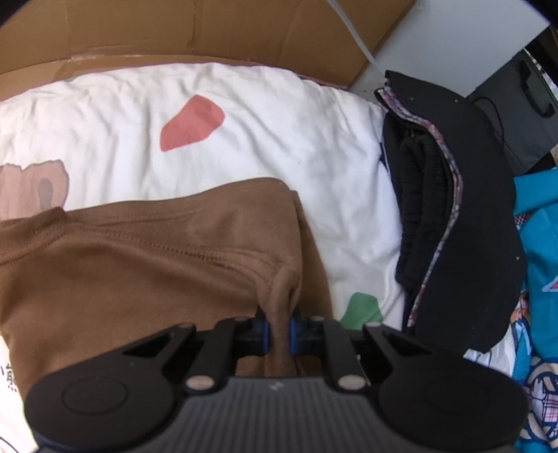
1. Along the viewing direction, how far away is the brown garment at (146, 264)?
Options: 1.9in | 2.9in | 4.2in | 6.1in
6.1in
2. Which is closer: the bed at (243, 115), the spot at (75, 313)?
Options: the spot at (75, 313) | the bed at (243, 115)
the spot at (75, 313)
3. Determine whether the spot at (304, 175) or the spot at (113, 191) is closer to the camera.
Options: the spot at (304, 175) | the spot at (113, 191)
the spot at (113, 191)
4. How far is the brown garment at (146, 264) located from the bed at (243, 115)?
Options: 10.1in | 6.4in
6.4in
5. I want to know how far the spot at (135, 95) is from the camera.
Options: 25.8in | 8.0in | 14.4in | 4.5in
8.0in
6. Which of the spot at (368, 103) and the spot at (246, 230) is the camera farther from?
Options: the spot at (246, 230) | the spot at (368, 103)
the spot at (368, 103)
